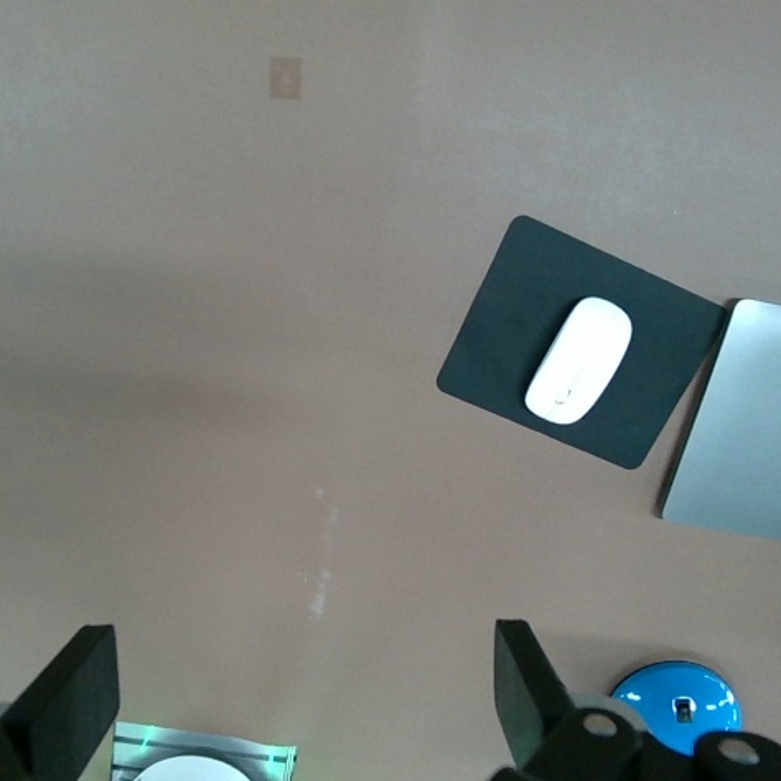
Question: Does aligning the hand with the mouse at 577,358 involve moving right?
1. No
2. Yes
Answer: 2

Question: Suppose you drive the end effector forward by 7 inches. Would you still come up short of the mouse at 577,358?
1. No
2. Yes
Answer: 2

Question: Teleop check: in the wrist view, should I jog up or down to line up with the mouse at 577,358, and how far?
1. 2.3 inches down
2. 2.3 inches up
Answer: 2

